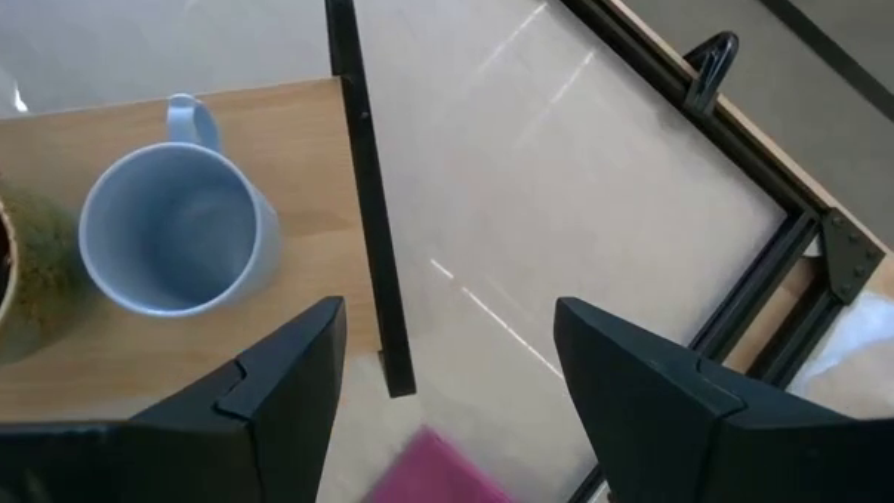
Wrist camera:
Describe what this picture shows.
A dark two-fingered gripper is open above a pale, shiny floor, with a light blue mug on a wooden surface to the left, a pink object at the bottom and a black metal frame with wood to the right.
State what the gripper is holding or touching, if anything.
Nothing; it's empty
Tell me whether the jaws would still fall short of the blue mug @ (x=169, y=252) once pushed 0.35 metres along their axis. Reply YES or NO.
NO
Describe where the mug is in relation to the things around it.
The mug is on a light wooden surface, next to a greenish-brown container.
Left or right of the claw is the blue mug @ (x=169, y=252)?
left
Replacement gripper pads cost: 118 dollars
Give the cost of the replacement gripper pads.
118 dollars
